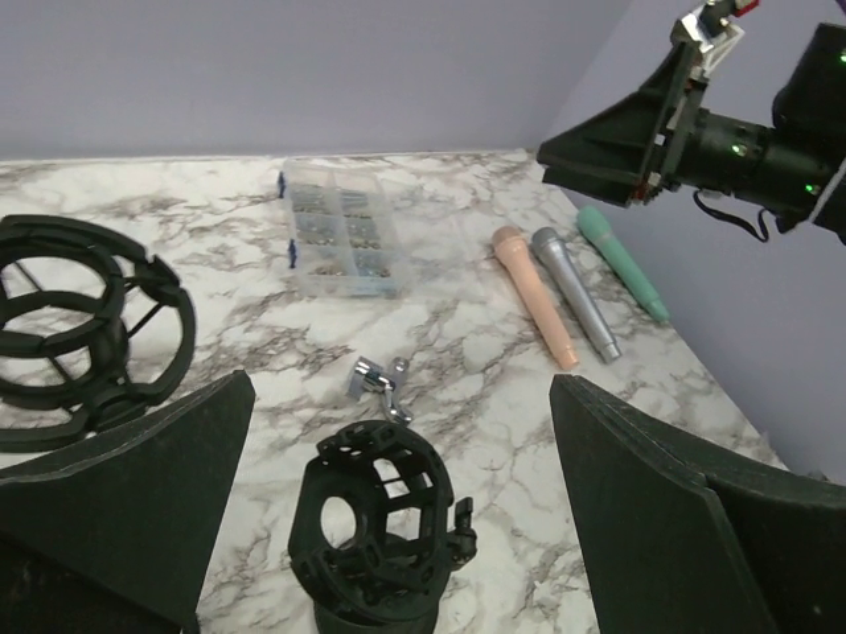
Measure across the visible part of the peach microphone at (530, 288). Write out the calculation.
Real span ≈ 22.9 cm
Edges: (501, 229), (570, 368)
Span in pixels = √((570 − 501)² + (368 − 229)²) = 155 px
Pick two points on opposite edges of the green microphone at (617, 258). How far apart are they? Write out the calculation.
Real span ≈ 23.9 cm
Edges: (581, 209), (665, 321)
Span in pixels = √((665 − 581)² + (321 − 209)²) = 140 px
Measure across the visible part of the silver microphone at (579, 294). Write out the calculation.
Real span ≈ 23.0 cm
Edges: (538, 230), (619, 357)
Span in pixels = √((619 − 538)² + (357 − 230)²) = 151 px
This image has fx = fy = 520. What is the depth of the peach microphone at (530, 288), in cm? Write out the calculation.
Distance from the camera = focal length × real span / span in pixels = 520 × 22.9 / 155 = 76.8 cm
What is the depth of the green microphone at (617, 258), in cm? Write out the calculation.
Distance from the camera = focal length × real span / span in pixels = 520 × 23.9 / 140 = 88.8 cm
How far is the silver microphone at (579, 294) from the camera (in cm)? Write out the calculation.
Distance from the camera = focal length × real span / span in pixels = 520 × 23.0 / 151 = 79.2 cm
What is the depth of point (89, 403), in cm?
17.4
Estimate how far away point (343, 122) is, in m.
0.759
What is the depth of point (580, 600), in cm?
51.6
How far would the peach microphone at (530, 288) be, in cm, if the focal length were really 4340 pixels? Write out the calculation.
Distance from the camera = focal length × real span / span in pixels = 4340 × 22.9 / 155 = 641.2 cm
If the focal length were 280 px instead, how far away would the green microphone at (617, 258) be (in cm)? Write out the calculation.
Distance from the camera = focal length × real span / span in pixels = 280 × 23.9 / 140 = 47.8 cm
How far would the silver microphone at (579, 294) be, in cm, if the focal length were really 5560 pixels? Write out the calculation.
Distance from the camera = focal length × real span / span in pixels = 5560 × 23.0 / 151 = 846.9 cm
